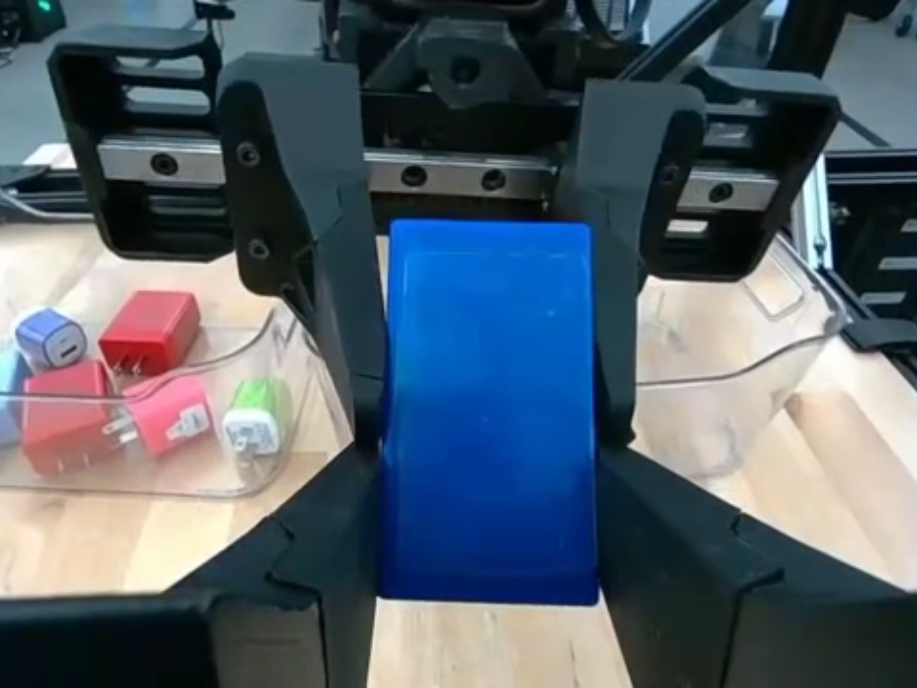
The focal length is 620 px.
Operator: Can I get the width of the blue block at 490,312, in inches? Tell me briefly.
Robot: The width of the blue block at 490,312 is 1.3in.
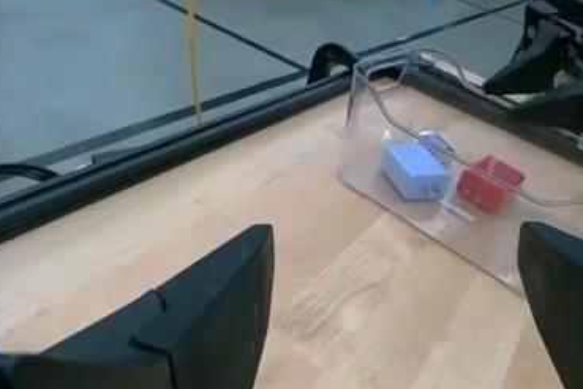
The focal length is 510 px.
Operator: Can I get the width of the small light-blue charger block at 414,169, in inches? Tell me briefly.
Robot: The width of the small light-blue charger block at 414,169 is 1.6in.
